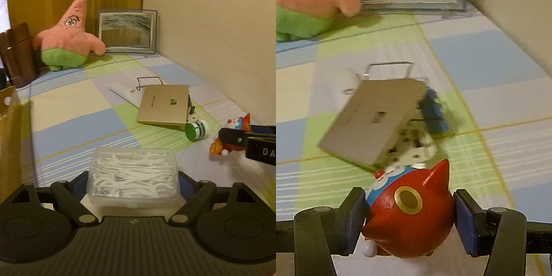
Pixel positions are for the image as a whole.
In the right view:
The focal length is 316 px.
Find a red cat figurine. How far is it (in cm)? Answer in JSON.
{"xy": [410, 221], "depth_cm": 11.7}
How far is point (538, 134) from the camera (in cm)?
28.0
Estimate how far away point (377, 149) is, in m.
0.245
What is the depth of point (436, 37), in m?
0.468
